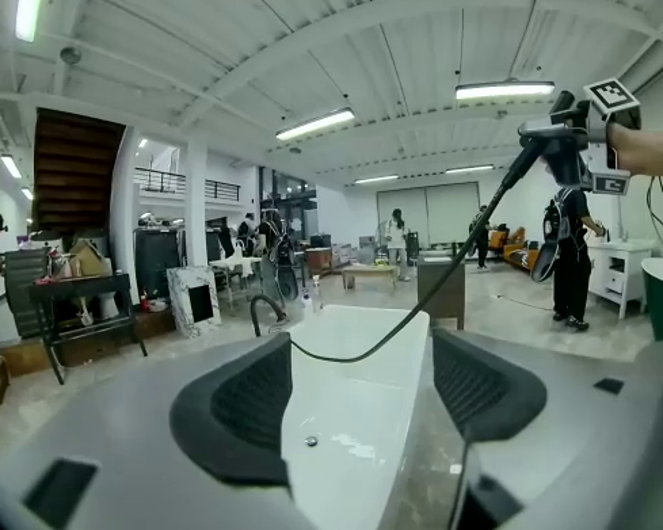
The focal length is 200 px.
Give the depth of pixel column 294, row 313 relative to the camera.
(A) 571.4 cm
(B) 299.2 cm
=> (B)
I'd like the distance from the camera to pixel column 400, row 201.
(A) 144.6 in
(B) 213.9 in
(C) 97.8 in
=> (B)
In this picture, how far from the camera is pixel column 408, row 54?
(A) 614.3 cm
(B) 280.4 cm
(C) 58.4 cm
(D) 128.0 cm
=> (D)
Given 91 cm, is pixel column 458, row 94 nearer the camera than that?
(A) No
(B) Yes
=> (A)
